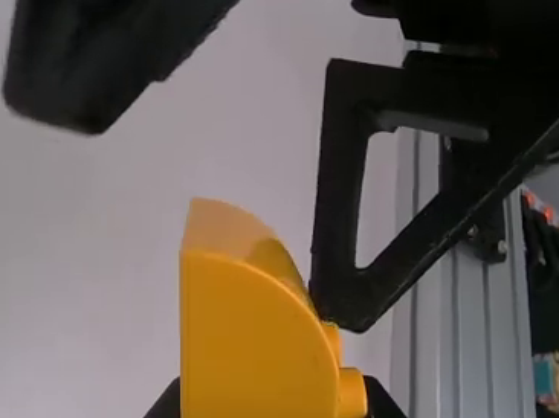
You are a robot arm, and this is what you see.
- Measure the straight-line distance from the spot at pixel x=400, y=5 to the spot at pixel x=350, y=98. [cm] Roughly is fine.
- Just about 3 centimeters.
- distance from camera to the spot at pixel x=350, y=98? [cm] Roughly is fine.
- It's 17 centimeters away.
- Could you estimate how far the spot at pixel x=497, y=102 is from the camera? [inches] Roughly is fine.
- The depth is 6 inches.
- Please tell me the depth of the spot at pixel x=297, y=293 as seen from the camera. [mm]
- Approximately 70 millimeters.
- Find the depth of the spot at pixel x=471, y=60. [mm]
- The camera is 155 millimeters from the spot at pixel x=471, y=60.
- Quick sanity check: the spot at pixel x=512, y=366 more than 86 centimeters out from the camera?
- no
